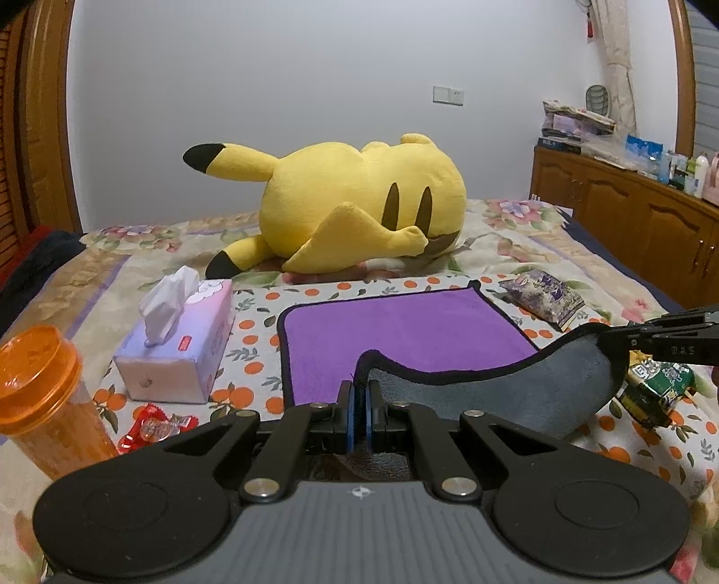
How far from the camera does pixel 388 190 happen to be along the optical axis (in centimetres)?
54.7

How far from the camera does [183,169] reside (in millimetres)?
1323

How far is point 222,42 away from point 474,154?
140.1 cm

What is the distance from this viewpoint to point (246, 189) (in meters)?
1.46

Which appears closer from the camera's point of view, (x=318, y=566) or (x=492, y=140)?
(x=318, y=566)

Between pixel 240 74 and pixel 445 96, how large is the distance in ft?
3.28

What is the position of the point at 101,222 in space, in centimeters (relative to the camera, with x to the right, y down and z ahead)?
(-138.2, -47.2, 132.2)

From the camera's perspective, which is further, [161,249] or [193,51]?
[193,51]

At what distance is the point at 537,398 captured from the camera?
22.4cm

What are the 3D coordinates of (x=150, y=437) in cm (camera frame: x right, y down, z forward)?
(-17.5, 10.4, 22.0)

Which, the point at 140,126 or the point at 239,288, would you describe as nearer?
the point at 239,288

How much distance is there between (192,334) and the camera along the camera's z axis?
0.28 metres

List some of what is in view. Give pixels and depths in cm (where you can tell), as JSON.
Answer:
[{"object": "towel", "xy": [405, 328], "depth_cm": 39.7}, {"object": "yellow plush toy", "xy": [360, 197]}]

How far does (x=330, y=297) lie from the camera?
0.47m

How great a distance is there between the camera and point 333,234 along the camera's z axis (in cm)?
47.3

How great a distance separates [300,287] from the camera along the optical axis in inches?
19.18

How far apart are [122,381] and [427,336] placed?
35.0 centimetres

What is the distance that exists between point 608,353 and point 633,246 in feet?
4.29
